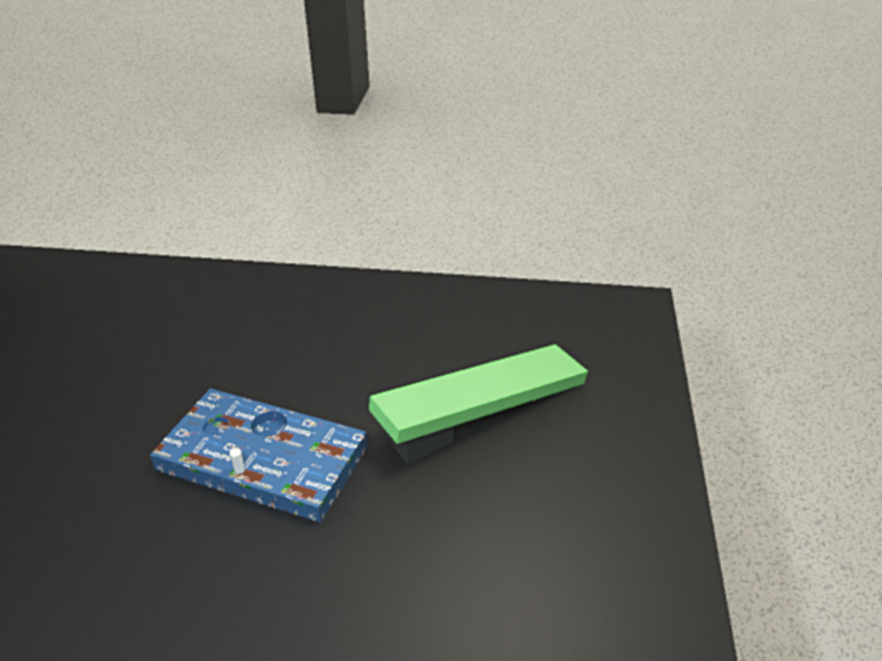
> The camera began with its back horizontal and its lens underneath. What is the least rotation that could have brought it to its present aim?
52 deg.
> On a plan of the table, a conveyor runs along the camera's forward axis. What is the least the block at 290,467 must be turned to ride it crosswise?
21 deg.
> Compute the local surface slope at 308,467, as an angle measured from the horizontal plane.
0 deg.
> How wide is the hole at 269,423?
3.8 centimetres.
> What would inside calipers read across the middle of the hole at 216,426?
2.8 centimetres.
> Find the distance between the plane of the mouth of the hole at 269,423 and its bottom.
1.4 centimetres.
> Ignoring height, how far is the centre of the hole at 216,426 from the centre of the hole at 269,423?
5.5 centimetres.
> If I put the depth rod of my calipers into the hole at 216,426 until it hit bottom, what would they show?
0.7 centimetres.
